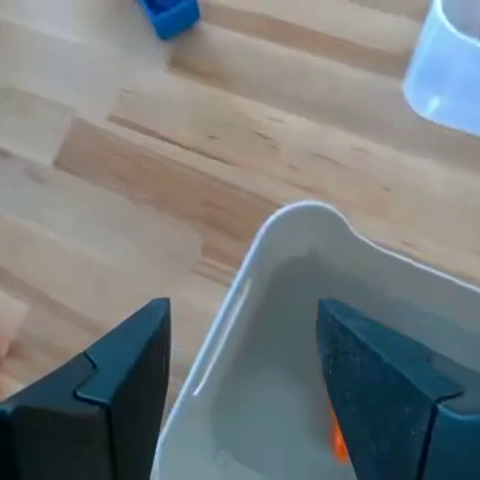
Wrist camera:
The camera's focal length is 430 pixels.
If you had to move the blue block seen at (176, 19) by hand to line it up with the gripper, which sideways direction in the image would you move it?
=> Right
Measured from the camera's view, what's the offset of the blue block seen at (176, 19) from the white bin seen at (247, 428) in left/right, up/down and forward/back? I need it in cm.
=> Left: 4.3 cm; up: 25.5 cm; forward: 3.5 cm
